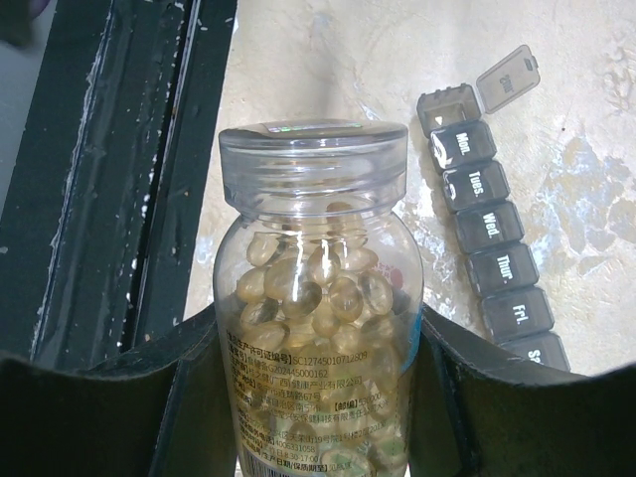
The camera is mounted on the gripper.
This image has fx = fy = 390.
The surface at (18, 64) is how far from the camera?
Around 312 mm.
From where this photo was taken, how far away is the surface at (328, 96)?
Around 294 mm.
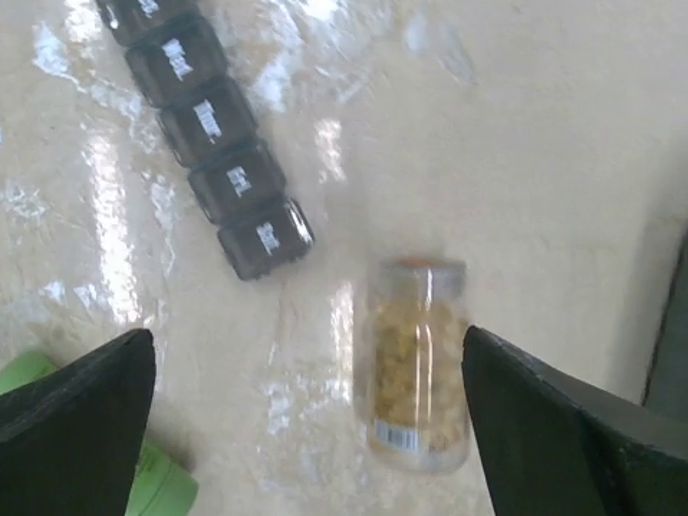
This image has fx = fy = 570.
The surface at (536, 289) is how far from the camera?
Around 299 mm.
From where this photo was taken, how far away is the surface at (91, 157)?
Around 262 mm.
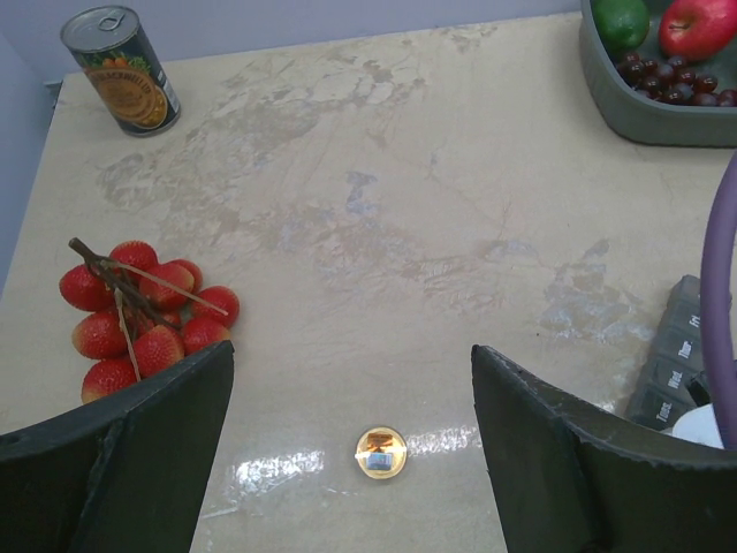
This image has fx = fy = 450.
The surface at (97, 165) is how far from the camera?
Around 491 mm.
From where this photo was taken, how far away is the surface at (481, 460)?
Around 335 mm.
